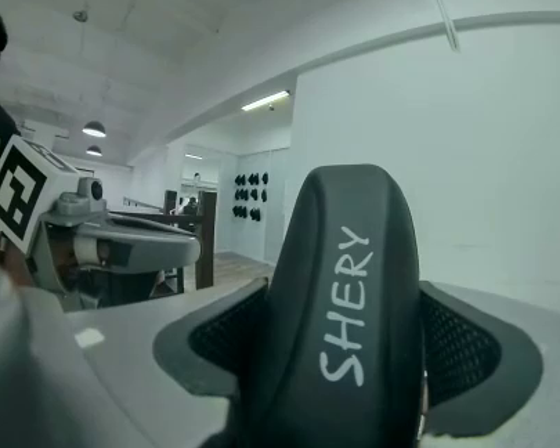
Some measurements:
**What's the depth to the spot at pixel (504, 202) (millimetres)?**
480 mm

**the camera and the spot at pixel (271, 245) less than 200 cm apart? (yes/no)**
no

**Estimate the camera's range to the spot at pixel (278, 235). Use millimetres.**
3945 mm

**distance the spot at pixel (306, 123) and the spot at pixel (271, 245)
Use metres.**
3.137 m

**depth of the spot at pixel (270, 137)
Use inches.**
151.0 in

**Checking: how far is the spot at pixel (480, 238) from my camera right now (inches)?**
21.9 in

